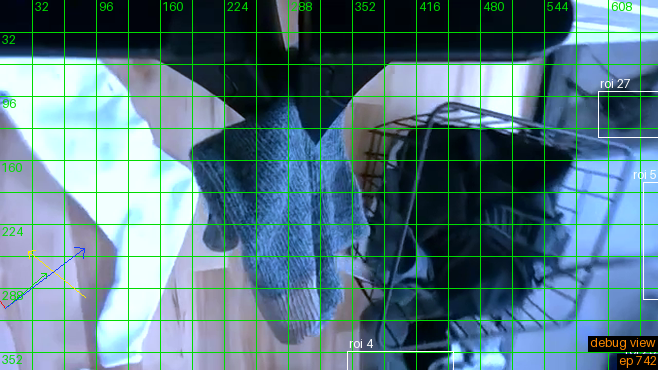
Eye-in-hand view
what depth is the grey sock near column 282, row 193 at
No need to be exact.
0.09 m

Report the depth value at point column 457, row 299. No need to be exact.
0.33 m

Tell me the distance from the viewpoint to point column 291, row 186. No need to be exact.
0.09 m

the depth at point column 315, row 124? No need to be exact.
0.09 m

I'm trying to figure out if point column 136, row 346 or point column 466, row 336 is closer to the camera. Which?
Point column 136, row 346

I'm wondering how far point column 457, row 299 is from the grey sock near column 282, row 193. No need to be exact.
0.30 m

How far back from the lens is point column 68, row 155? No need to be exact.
0.26 m

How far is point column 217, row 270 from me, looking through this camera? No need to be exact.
0.35 m

